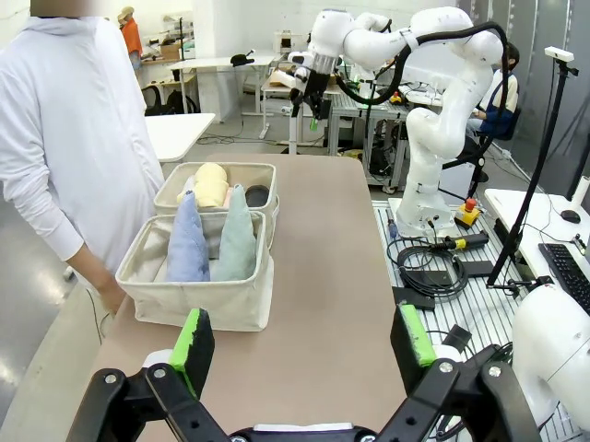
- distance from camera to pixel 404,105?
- 244.9 centimetres
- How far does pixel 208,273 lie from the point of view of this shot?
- 67.5 centimetres
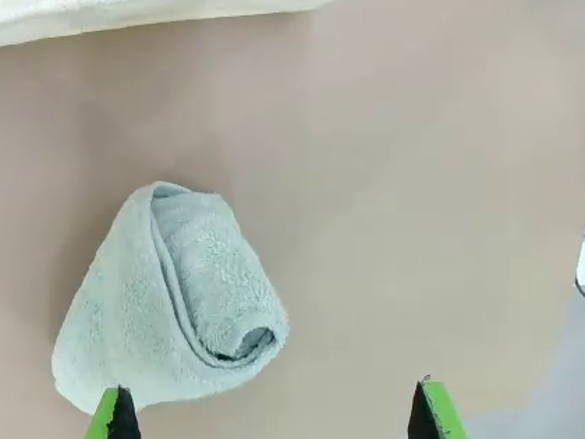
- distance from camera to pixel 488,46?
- 35.3 centimetres
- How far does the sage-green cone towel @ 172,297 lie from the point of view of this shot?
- 19.7 centimetres
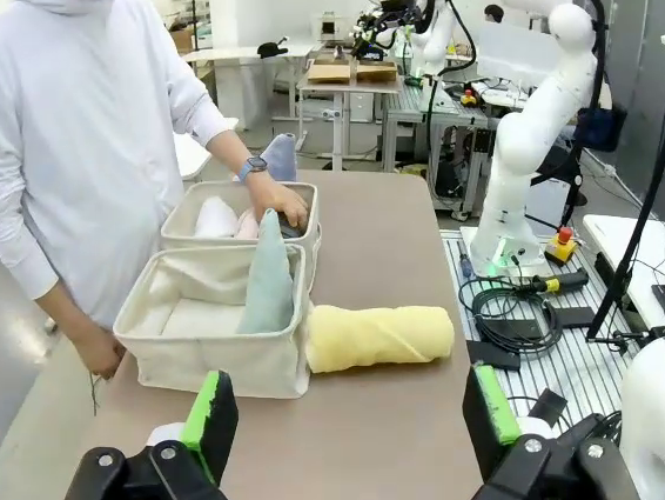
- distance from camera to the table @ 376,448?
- 54.5 centimetres
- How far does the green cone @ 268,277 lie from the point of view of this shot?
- 63.6 centimetres
